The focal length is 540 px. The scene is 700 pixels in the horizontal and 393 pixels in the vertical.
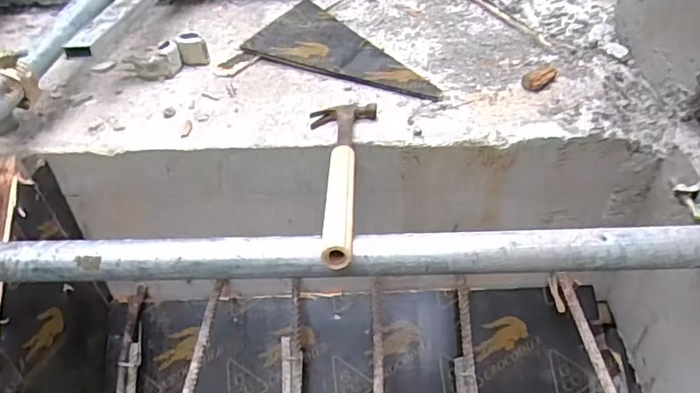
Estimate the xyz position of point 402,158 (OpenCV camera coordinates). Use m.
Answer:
(0.080, -0.057, 0.818)

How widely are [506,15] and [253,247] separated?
28.39 inches

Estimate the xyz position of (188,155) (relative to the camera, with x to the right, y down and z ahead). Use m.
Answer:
(-0.250, -0.064, 0.830)

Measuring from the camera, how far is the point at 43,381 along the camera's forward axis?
31.64 inches

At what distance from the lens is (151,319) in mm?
1023

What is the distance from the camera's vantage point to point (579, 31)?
3.230 ft

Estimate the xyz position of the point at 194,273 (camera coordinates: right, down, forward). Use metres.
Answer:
(-0.172, 0.086, 0.598)

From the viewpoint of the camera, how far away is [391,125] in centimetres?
83.3

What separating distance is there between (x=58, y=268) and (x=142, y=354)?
43.8 centimetres

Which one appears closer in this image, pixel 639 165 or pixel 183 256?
pixel 183 256

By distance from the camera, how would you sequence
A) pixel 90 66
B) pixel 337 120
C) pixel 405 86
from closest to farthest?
pixel 337 120, pixel 405 86, pixel 90 66

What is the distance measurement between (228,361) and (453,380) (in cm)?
40.9

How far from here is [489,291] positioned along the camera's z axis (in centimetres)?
101.2

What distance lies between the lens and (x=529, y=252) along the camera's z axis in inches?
23.25

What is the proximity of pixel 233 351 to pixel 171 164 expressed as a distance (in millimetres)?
384

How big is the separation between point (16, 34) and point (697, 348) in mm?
1370

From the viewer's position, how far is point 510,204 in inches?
34.81

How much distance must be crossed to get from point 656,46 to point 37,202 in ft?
3.198

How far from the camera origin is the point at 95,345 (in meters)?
0.975

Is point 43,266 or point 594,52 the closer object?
point 43,266

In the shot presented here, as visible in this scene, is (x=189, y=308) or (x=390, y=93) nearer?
(x=390, y=93)

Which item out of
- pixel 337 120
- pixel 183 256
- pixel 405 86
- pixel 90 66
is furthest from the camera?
pixel 90 66

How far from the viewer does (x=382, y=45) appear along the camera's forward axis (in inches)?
40.05
